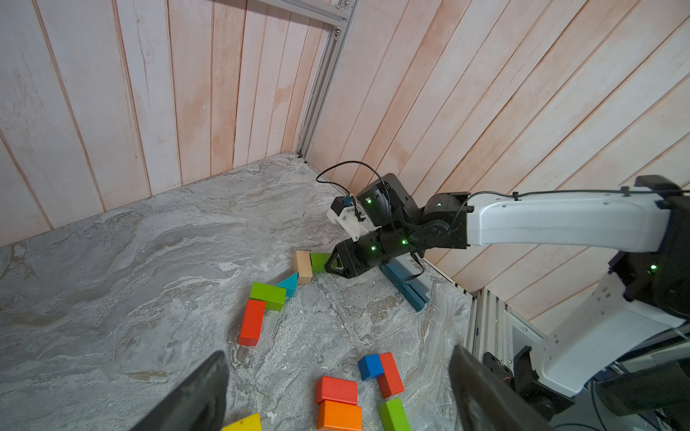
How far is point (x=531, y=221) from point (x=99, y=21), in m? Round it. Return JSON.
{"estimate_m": 0.61}
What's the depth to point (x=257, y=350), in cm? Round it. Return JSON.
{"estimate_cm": 39}
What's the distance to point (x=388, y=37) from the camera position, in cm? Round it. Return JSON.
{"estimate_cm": 61}
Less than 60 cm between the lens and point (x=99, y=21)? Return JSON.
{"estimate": true}
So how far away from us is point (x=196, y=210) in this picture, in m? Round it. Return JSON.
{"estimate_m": 0.51}
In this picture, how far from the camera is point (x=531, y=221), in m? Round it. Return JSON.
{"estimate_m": 0.32}
